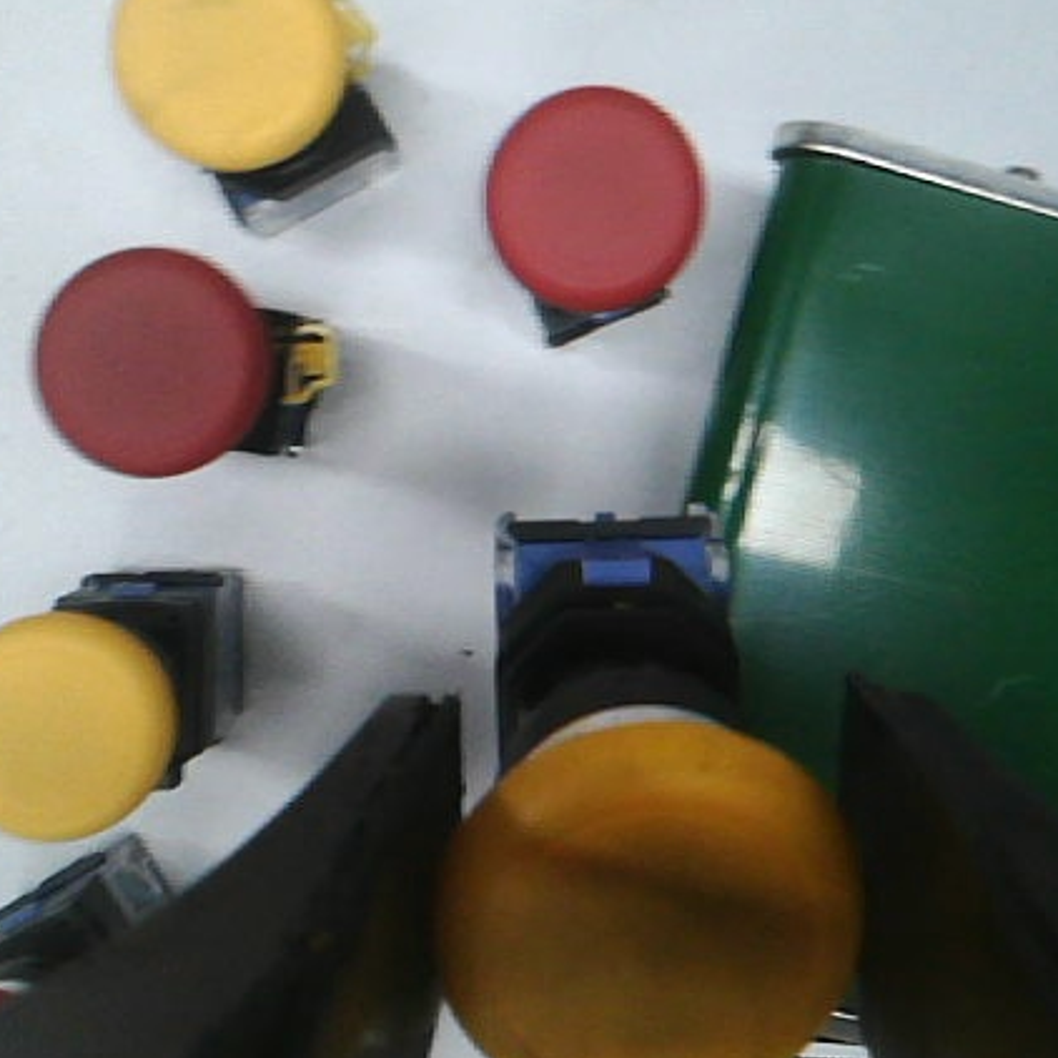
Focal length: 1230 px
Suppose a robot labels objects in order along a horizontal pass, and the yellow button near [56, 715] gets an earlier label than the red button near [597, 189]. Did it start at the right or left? Left
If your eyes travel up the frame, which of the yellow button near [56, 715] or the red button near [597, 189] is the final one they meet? The red button
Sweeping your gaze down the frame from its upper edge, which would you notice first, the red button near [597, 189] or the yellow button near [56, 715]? The red button
